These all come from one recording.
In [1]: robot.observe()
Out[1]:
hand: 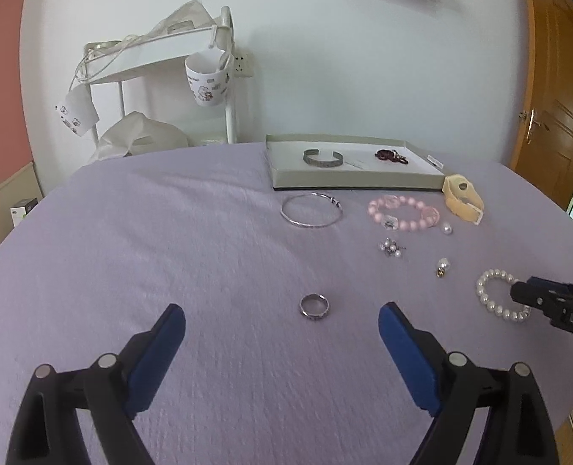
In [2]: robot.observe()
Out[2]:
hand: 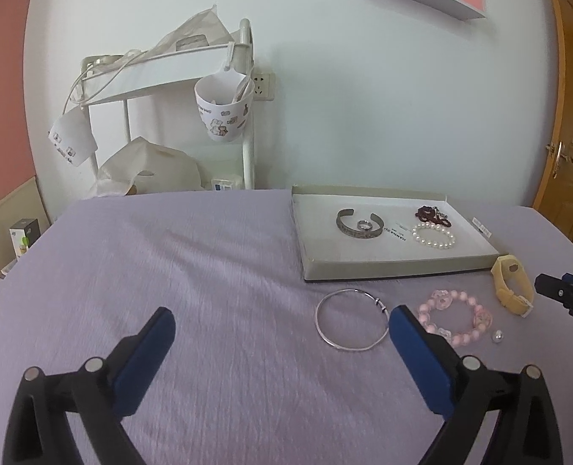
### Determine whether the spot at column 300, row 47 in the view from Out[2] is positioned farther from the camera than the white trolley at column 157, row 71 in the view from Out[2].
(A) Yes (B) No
A

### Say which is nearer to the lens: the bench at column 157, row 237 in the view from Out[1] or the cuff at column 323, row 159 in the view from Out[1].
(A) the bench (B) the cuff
A

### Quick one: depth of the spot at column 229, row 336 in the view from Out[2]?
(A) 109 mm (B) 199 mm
B

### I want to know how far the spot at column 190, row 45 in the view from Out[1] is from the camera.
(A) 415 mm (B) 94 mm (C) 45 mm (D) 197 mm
A

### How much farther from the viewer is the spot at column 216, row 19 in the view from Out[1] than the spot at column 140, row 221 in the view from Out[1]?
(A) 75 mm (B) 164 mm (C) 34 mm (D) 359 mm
B

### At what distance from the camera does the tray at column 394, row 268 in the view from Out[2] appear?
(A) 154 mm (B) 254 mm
B

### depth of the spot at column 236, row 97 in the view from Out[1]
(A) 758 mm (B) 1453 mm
A

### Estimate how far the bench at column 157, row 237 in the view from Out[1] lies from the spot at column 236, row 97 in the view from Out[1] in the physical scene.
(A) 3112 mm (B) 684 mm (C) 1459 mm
B

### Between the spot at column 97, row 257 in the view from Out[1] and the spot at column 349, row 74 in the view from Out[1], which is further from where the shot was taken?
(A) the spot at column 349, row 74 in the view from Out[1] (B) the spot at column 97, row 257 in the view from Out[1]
A

